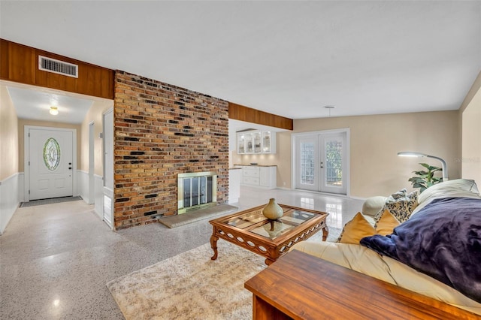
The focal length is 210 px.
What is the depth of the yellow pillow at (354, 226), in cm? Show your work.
Endpoints: (338, 242), (365, 216)
Real span ≈ 22.3 cm
Span in the image = √((365 - 338)² + (242 - 216)²) = 37 px
Distance from the camera = focal length × real span / span in the image = 210 × 22.3 / 37 = 126.6 cm
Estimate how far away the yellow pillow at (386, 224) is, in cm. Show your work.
Endpoints: (393, 215), (376, 234)
Real span ≈ 17.4 cm
Span in the image = √((393 - 376)² + (234 - 215)²) = 25 px
Distance from the camera = focal length × real span / span in the image = 210 × 17.4 / 25 = 146.2 cm
